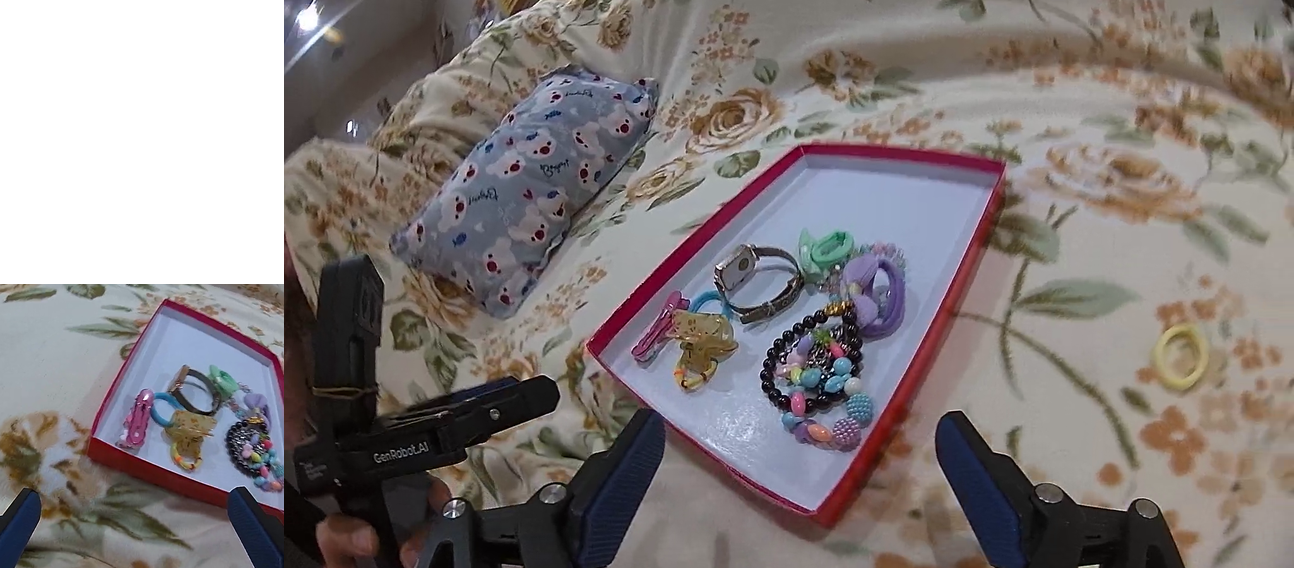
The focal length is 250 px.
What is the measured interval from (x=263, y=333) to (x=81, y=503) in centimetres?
46.3

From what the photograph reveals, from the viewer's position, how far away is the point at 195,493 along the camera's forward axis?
7.17 inches

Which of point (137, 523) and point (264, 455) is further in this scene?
point (264, 455)

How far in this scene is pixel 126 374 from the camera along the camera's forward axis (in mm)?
251

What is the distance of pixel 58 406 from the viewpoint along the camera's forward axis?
0.678 feet

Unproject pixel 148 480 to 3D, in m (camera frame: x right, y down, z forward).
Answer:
(0.005, 0.042, 0.185)

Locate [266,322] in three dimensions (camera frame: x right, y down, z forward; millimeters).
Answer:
(283, -230, 463)

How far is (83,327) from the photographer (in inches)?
11.32

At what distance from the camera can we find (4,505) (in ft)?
0.541

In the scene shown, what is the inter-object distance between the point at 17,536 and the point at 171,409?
7.49 inches

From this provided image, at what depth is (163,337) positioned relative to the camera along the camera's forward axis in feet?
1.052

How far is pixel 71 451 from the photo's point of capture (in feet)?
0.613

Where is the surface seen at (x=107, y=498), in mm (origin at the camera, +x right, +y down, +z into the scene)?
(-26, 56, 181)

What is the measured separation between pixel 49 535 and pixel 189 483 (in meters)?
0.111

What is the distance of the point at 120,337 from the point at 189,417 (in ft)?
0.484

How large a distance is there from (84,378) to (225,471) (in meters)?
0.164

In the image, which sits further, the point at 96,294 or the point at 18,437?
the point at 96,294

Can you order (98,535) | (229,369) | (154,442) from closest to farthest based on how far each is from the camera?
(98,535) → (154,442) → (229,369)

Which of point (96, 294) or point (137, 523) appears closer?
point (137, 523)

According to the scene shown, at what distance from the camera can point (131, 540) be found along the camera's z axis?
0.537 ft

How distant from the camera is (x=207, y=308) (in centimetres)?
42.8

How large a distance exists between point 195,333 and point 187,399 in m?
0.150

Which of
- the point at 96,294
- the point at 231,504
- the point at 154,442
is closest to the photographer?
the point at 231,504
